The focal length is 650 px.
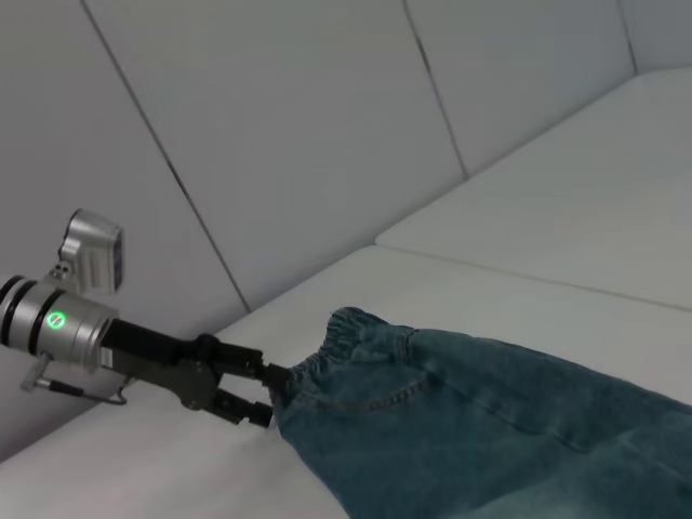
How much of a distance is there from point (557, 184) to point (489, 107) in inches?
8.15

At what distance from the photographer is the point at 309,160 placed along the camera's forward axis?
2.872 feet

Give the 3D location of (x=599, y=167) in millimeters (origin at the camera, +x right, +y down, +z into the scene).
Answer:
(311, -119, 834)

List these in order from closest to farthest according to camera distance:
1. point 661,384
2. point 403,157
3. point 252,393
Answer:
1. point 661,384
2. point 252,393
3. point 403,157

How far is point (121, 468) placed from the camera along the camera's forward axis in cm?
63.0

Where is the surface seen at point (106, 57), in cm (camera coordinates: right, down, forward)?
(-27.6, -22.7, 73.9)

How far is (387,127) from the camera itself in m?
0.917

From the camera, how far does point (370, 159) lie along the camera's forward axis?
0.916m

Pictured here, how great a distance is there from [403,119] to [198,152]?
296 mm

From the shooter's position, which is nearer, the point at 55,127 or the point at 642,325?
the point at 642,325

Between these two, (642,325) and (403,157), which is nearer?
(642,325)

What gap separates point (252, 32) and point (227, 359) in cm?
45.1

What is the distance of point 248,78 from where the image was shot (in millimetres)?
814

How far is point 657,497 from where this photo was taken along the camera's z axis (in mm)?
343

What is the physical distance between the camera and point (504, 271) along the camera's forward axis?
677 mm

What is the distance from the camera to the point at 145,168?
78.1 centimetres

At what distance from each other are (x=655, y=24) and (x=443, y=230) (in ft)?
1.639

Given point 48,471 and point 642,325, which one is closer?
point 642,325

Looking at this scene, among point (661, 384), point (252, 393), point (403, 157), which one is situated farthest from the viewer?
point (403, 157)

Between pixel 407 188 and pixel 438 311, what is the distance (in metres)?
0.337

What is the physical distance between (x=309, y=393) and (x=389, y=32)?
53.5cm

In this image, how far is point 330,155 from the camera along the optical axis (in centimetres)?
88.6

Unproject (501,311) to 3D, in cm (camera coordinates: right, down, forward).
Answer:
(13.6, 4.7, 60.5)
